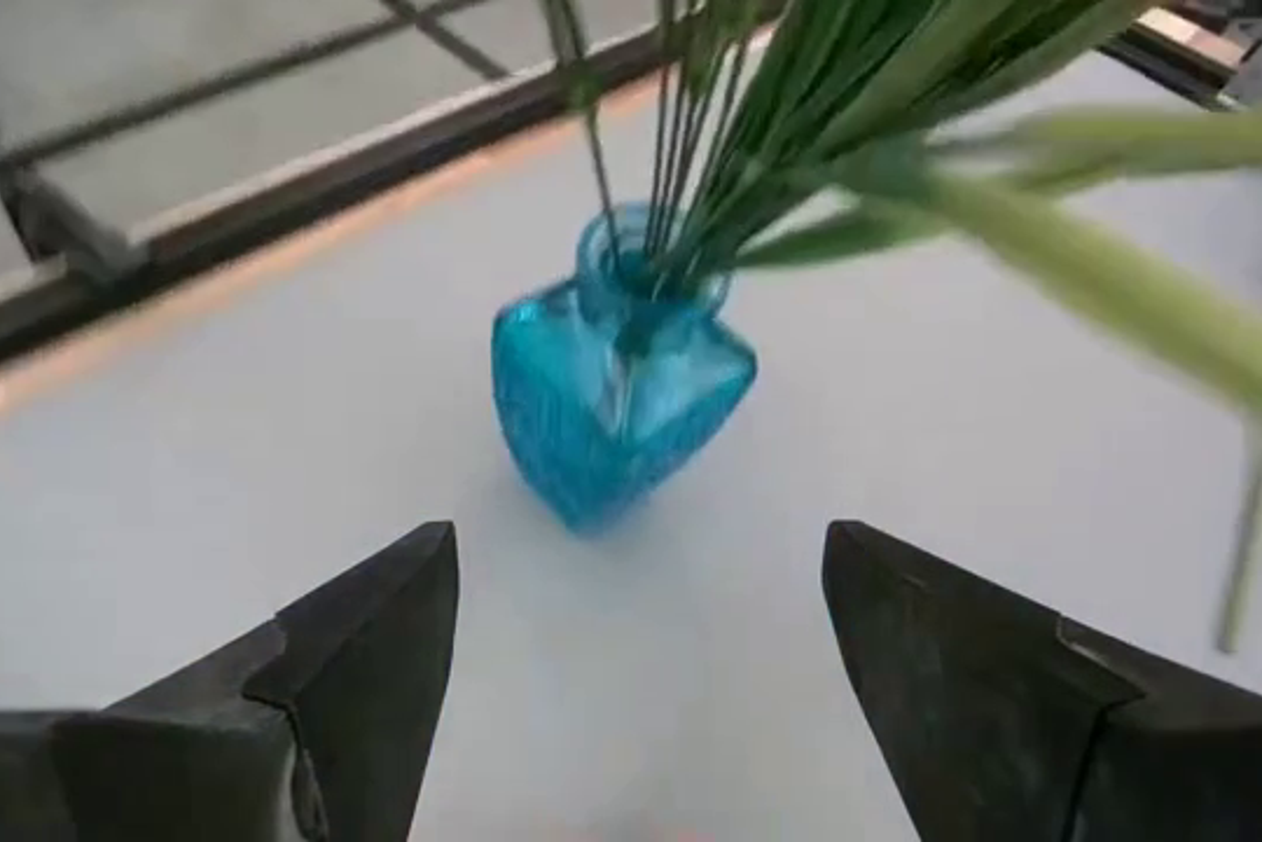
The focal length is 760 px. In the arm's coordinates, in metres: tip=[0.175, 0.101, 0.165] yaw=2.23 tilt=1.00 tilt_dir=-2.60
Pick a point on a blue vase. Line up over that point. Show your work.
Blue vase: pixel (625, 373)
Going straight down, the gripper lands at: (508, 802)
Error right in the picture: about 0.020 m
Error up in the picture: about 0.102 m
Picture right, in the arm's axes = (cos(yaw), sin(yaw)) = (cos(2.23), sin(2.23)) = (-0.612, 0.790)
Picture up, in the arm's axes = (-sin(yaw), cos(yaw)) = (-0.790, -0.612)
Move = error right * picture right + error up * picture up = 0.020 * (-0.612, 0.790) + 0.102 * (-0.790, -0.612) = (-0.093, -0.047) m
Target = tip + move = (0.175, 0.101) + (-0.093, -0.047) = (0.082, 0.054) m
Length of the move = sqrt((-0.093)^2 + (-0.047)^2) = 0.104 m
Already lined up (within 0.02 m)? 0.104 >= 0.02, so no
